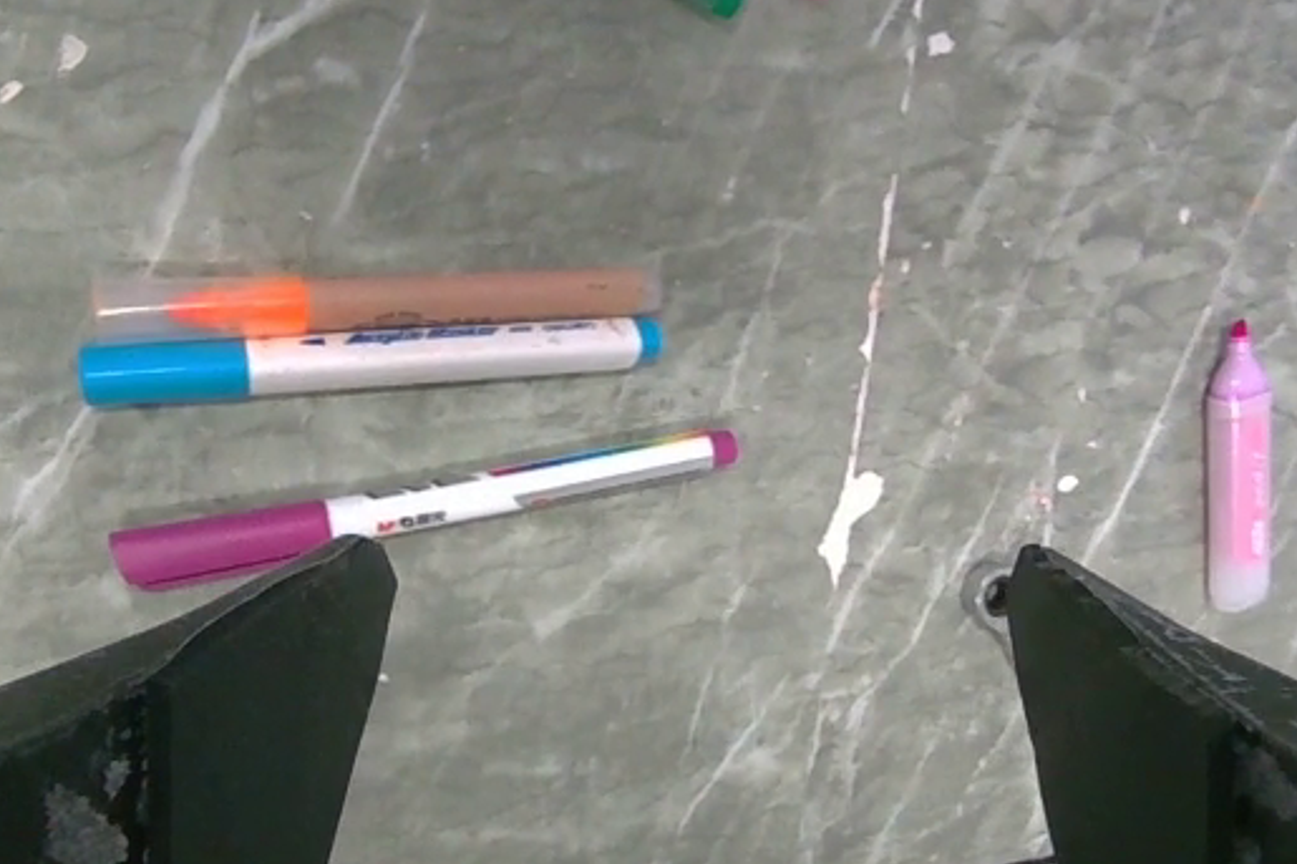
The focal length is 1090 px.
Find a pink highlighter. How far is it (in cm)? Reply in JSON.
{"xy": [1240, 472], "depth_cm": 36.9}
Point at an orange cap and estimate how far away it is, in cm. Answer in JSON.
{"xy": [243, 298], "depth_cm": 21.9}
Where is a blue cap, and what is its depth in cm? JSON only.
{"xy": [159, 371], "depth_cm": 21.3}
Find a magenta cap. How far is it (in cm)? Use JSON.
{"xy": [217, 545], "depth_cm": 22.5}
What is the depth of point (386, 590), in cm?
15.0
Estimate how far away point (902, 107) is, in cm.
29.4
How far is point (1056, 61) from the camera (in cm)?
31.5
